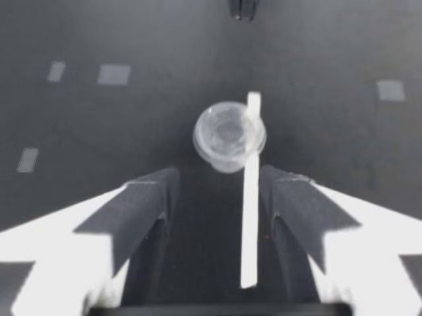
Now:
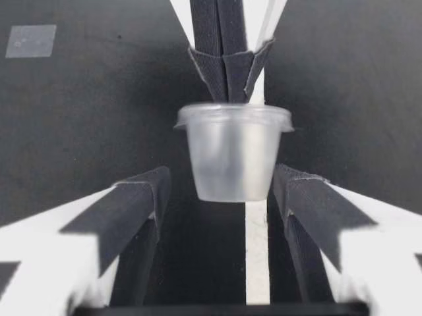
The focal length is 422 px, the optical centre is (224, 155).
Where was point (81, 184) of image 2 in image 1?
[143, 159]
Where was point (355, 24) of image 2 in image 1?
[317, 77]
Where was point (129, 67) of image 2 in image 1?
[175, 93]
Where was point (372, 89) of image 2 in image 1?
[325, 116]
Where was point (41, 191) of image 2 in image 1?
[118, 162]
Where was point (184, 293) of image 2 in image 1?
[204, 224]
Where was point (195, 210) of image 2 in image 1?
[213, 178]
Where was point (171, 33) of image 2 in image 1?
[202, 75]
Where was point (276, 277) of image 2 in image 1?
[260, 217]
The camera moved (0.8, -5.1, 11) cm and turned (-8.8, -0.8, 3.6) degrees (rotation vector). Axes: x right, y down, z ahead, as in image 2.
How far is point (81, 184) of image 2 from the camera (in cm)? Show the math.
Match in image 1: (143, 159)
Lens distortion: small
With the camera's turn undone = (143, 159) rotated by (8.8, 0.8, -3.6) degrees = (147, 99)
Parallax in y = 99 - 184 = -85 px
Pixels from centre = 99 - 155 = -56 px
Depth = (focal length * move down - pixels from centre * move ahead) / parallax = (422 * (-5.1) - (-56) * 11) / (-85) = (-2152.2 - (-616)) / (-85) = -1536.2 / (-85) = 18.1 cm
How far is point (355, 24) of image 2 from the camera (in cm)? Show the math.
Match in image 1: (317, 77)
Lens distortion: small
With the camera's turn undone = (317, 77) rotated by (8.8, 0.8, -3.6) degrees = (320, 1)
Parallax in x = 320 - 355 = -35 px
Pixels from centre = 320 - 224 = 96 px
Depth = (focal length * move right - pixels from centre * move ahead) / parallax = (422 * 0.8 - 96 * 11) / (-35) = (337.6 - 1056) / (-35) = -718.4 / (-35) = 20.5 cm
